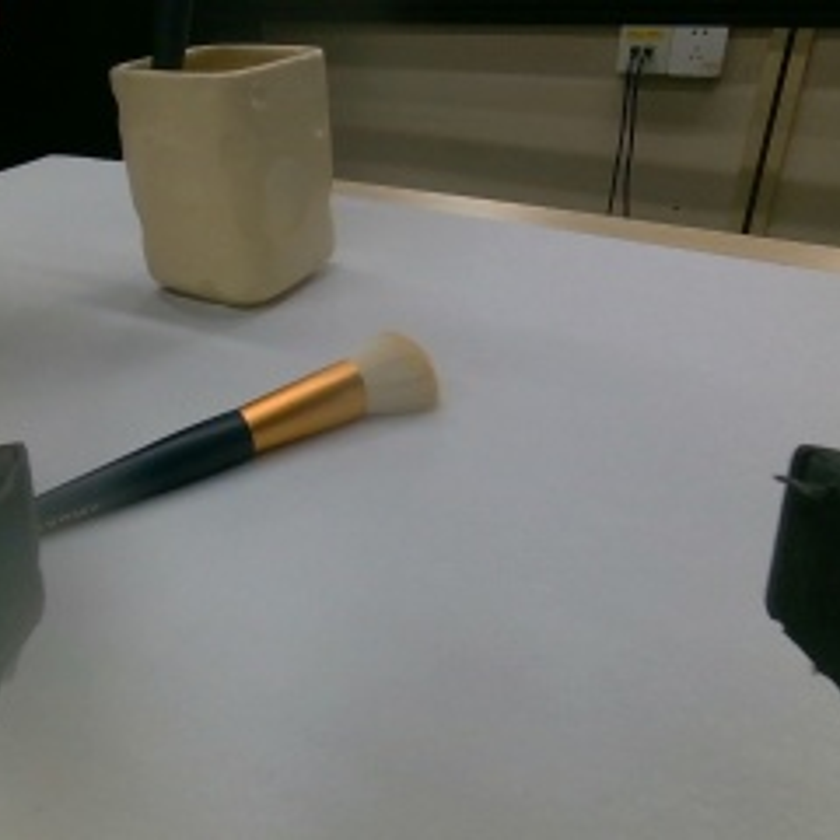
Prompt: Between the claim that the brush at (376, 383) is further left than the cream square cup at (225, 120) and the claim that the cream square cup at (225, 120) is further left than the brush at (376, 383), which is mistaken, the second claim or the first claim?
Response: the first claim

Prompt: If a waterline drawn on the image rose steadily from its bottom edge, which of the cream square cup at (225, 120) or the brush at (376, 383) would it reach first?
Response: the brush

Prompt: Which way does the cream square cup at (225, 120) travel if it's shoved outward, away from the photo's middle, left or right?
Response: left

